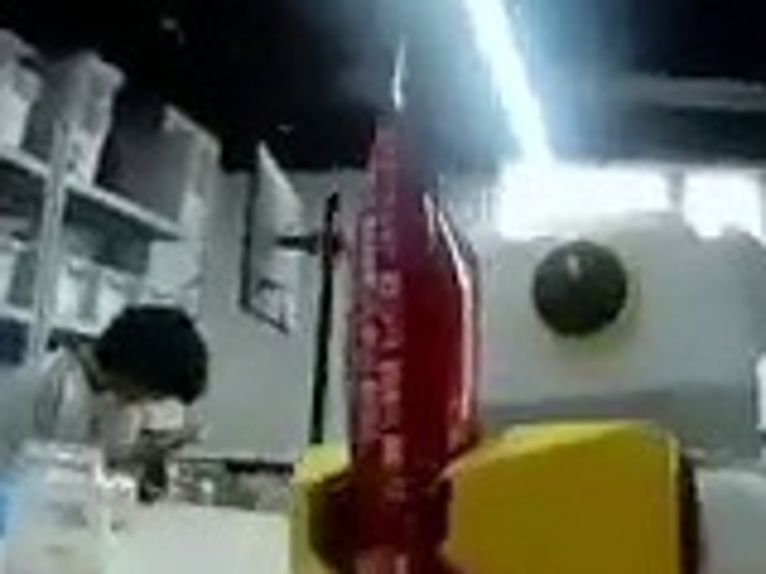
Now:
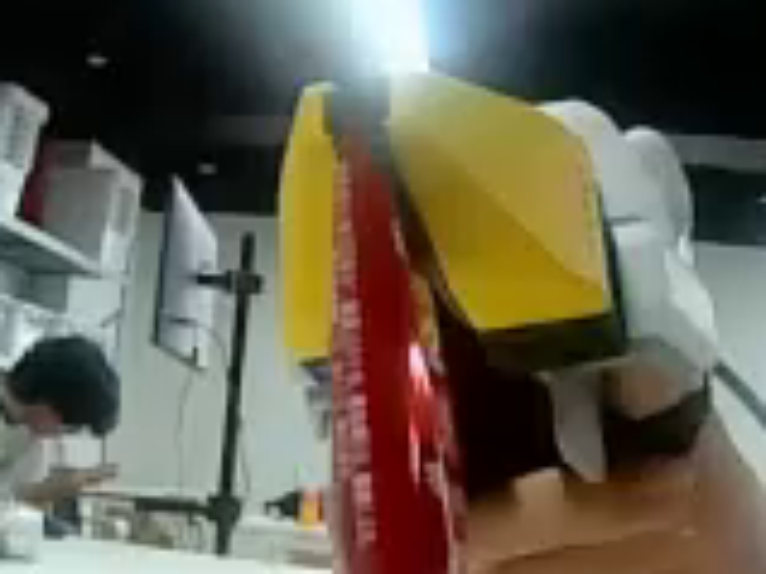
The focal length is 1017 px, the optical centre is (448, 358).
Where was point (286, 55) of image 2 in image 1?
[359, 10]
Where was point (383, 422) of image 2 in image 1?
moved
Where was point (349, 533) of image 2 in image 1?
moved
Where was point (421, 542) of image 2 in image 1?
moved
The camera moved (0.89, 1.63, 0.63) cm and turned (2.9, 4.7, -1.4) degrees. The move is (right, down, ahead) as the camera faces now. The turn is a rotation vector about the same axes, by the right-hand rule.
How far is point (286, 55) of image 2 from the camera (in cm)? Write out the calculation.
In image 1: (359, 10)
Lens distortion: too large to triangulate
Depth ≈ 413.1 cm
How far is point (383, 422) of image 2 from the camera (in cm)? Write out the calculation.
In image 1: it moved, so can't triangulate
Depth ≈ 10.6 cm
